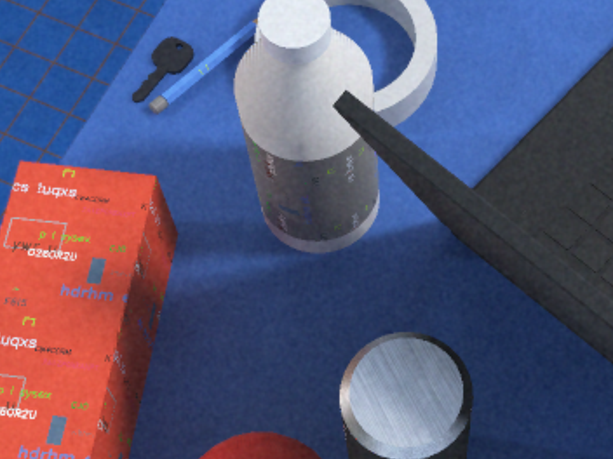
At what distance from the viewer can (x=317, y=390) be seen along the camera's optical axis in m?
0.684

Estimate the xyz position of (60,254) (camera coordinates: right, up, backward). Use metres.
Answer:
(-0.113, -0.011, -0.650)

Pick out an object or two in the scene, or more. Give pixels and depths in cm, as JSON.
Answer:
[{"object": "pencil", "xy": [202, 68], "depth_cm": 75.9}, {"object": "bottle", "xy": [302, 126], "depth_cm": 60.1}, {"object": "can", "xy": [406, 428], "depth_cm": 53.4}]

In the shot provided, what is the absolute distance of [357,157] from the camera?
639 mm

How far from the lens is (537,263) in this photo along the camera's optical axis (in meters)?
0.472

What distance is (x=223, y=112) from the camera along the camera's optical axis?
0.755 m

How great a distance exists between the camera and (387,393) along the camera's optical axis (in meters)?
0.541

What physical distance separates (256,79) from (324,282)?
146 mm

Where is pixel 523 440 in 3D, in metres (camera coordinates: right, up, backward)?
(0.106, -0.104, -0.665)

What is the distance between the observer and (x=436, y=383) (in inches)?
21.29

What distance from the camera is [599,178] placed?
707 mm

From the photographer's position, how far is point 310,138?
1.984 ft
